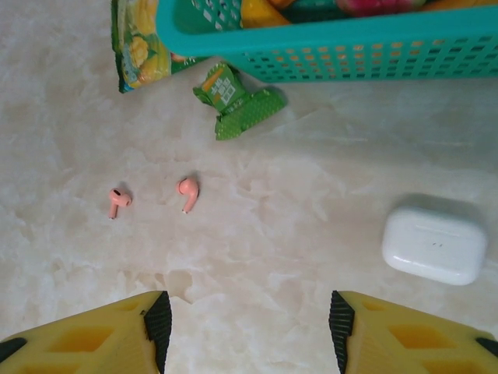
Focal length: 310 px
### Which direction should the green-and-yellow snack packet at x=136, y=39 be nudged, right or left, to bring it sideways toward the smaller green packet at x=237, y=105 in the picture?
right

### Suppose a light puff of air blows the green-and-yellow snack packet at x=136, y=39 slightly toward the camera's right. Do the green-and-yellow snack packet at x=136, y=39 and the smaller green packet at x=237, y=105 end up further apart or closer together?
closer together

### If y coordinates were measured upward from the bottom edge of the photo, which of the smaller green packet at x=237, y=105 or the green-and-yellow snack packet at x=136, y=39 would have the larger y?
the green-and-yellow snack packet

